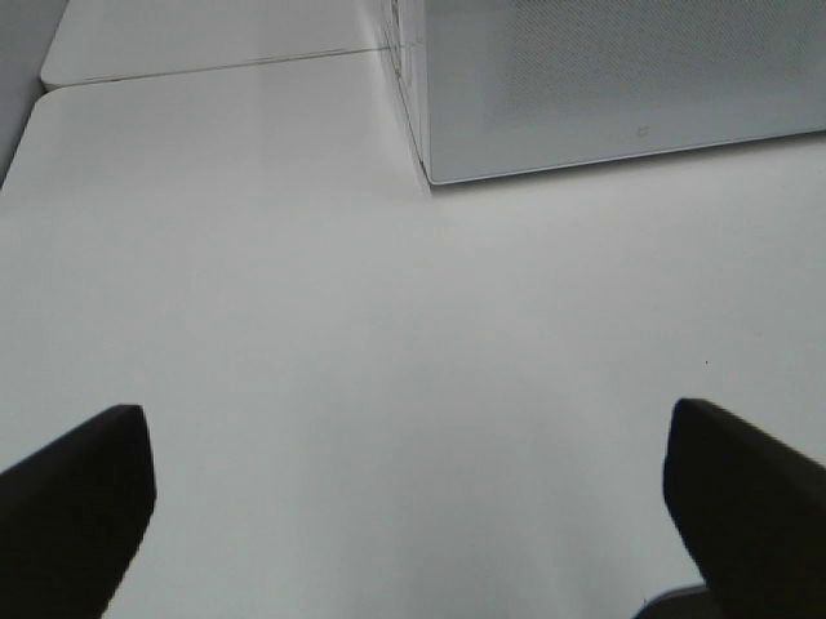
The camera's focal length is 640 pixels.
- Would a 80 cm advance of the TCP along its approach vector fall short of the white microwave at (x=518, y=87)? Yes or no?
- No
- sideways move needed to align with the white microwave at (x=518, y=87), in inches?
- Something like 3.1 in to the right.
